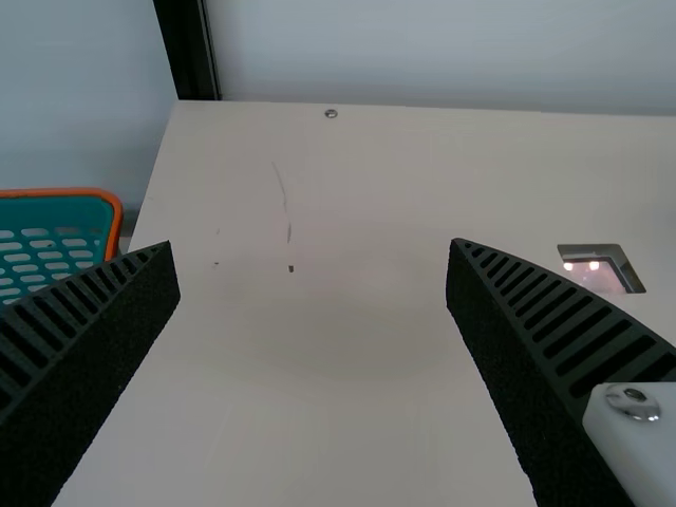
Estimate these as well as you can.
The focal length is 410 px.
Does the camera see point (411, 31) from a shorter distance than point (218, 188)? (Y/N)
=> N
Is point (341, 49) farther from the camera than point (137, 181), or is it the other way around?
=> Point (137, 181)
How much more distant than point (349, 447) is point (302, 135) in inches?
=> 6.9 inches
Let me know the depth of point (420, 265). (in inches)
=> 13.2 inches
Estimate, in the real 3D scene, the distance from point (137, 181) to point (349, 447). (in inches)
=> 19.8 inches
Taking depth into account, what's the distance between point (218, 188) and point (420, 265) in inches?
=> 7.5 inches
